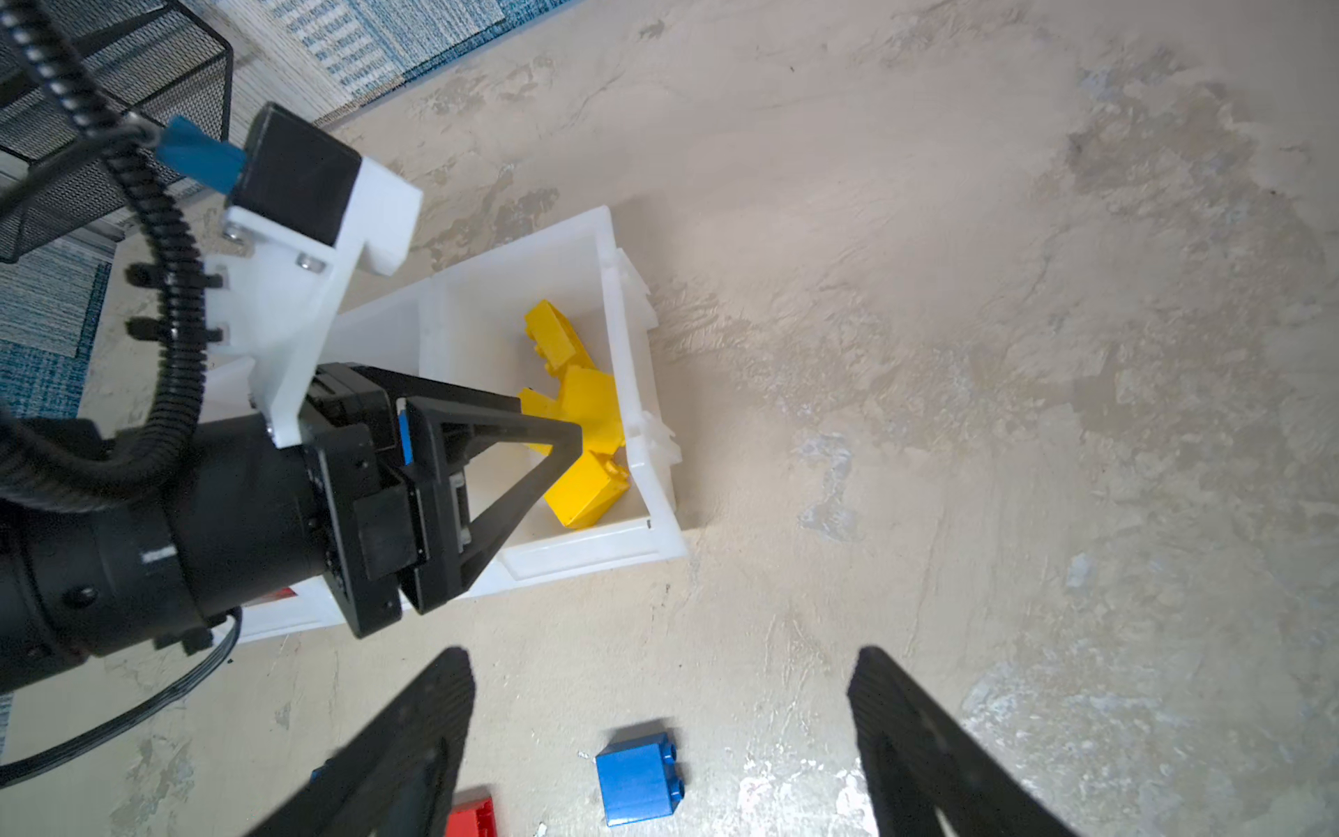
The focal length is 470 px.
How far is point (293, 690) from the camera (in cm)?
35.2
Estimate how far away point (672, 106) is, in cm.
36.6
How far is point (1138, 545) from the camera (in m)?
0.218
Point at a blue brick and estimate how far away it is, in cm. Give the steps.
Pixel: (642, 787)
Edge pixels: (600, 786), (677, 771)
Size in pixels = √((677 - 600)² + (786 - 771)²) = 78 px
True size ≈ 4.3 cm
Distance from the camera = focal length × true size / size in pixels = 470 × 4.3 / 78 = 25.9 cm
